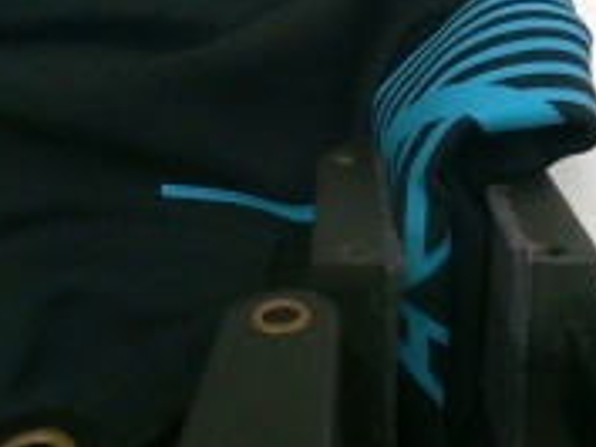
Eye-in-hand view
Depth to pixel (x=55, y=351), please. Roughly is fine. 5 in
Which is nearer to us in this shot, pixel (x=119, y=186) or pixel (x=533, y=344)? pixel (x=533, y=344)
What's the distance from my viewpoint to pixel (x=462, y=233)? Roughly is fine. 3 in
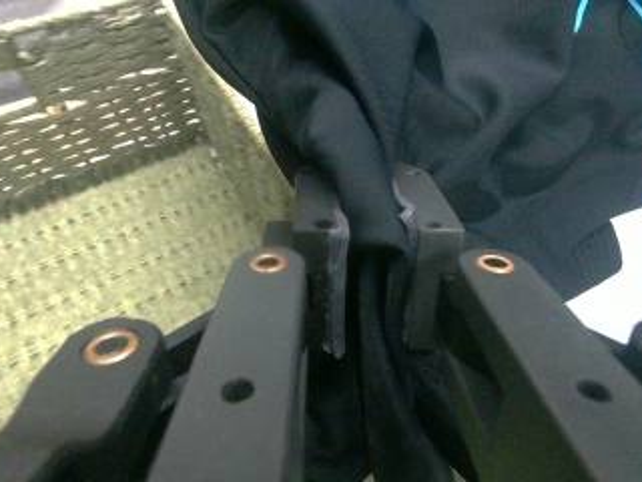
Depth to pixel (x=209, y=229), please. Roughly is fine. 12 in
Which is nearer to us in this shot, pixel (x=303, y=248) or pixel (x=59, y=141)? pixel (x=303, y=248)
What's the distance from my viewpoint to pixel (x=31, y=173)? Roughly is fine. 11 in
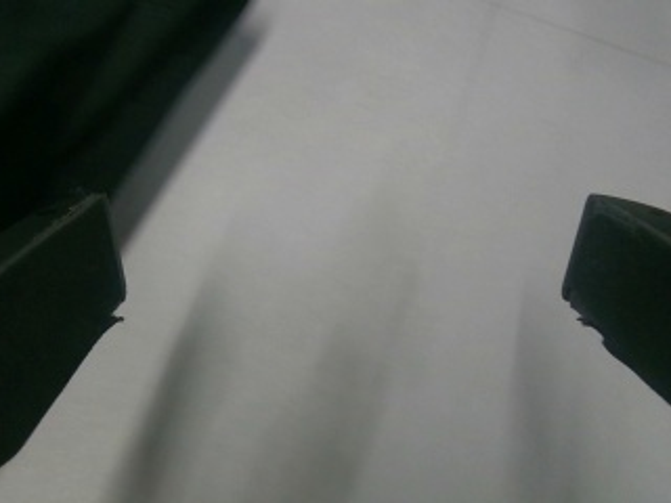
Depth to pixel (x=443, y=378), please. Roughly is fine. 5 in
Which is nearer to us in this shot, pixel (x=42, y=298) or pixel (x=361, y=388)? pixel (x=42, y=298)
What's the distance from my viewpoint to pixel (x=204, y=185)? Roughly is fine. 6 in
